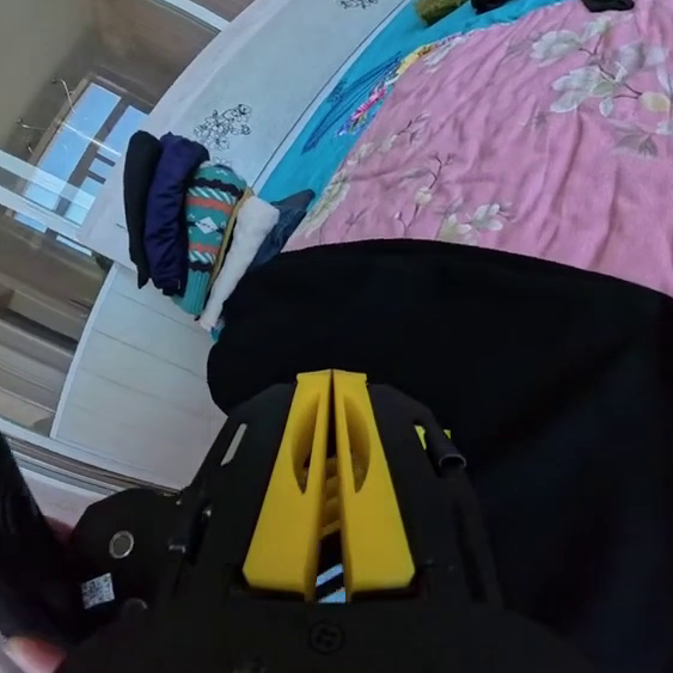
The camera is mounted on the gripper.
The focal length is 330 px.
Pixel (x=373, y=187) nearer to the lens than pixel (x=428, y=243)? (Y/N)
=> N
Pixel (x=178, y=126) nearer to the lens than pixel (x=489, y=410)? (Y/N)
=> N
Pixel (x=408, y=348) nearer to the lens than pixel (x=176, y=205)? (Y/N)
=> Y
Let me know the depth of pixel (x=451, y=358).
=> 0.279 metres
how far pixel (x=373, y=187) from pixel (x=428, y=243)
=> 0.278 metres
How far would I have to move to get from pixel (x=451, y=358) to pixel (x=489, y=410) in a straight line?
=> 0.061 metres
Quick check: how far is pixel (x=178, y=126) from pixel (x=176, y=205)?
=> 0.726 metres
